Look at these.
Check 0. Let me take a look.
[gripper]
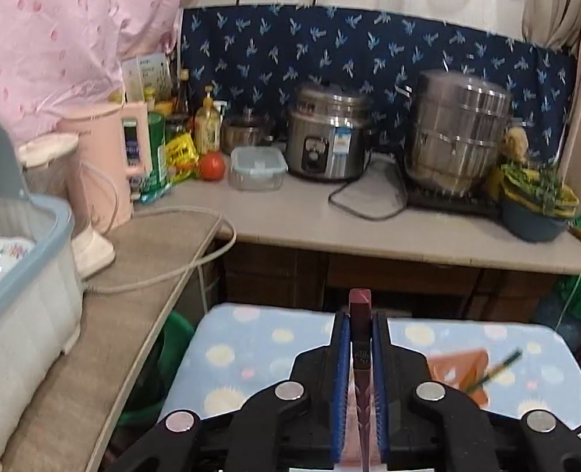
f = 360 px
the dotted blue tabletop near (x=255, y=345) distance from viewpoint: 21.8 inches
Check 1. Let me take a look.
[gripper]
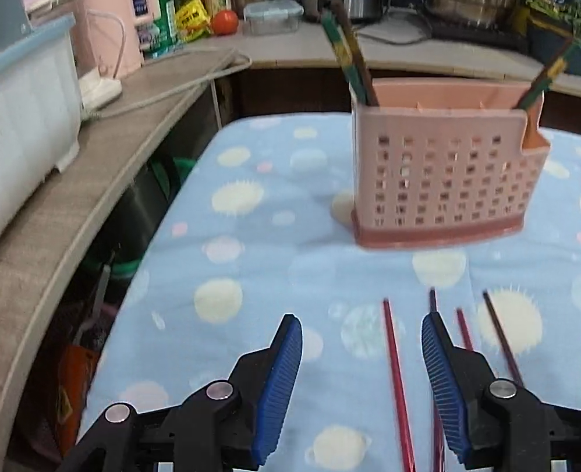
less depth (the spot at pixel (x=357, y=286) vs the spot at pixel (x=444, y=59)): the spot at pixel (x=357, y=286)
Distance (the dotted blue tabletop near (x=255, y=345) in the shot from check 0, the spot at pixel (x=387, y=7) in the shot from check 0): 46.2 inches
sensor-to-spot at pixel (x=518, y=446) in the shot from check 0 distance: 2.2 inches
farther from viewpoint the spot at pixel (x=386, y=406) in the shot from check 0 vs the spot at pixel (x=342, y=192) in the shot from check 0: the spot at pixel (x=342, y=192) in the shot from check 0
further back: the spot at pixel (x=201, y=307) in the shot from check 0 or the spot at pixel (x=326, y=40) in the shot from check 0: the spot at pixel (x=326, y=40) in the shot from check 0
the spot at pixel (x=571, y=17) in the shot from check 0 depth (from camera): 31.0 inches
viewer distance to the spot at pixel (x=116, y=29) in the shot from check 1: 21.9 inches
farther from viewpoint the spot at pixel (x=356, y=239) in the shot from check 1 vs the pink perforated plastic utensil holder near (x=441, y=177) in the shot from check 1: the spot at pixel (x=356, y=239) in the shot from check 1
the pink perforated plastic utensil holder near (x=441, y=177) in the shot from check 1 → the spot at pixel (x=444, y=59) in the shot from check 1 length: 20.9 inches
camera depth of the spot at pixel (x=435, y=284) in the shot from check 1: 11.7 inches
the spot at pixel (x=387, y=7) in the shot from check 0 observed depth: 41.7 inches
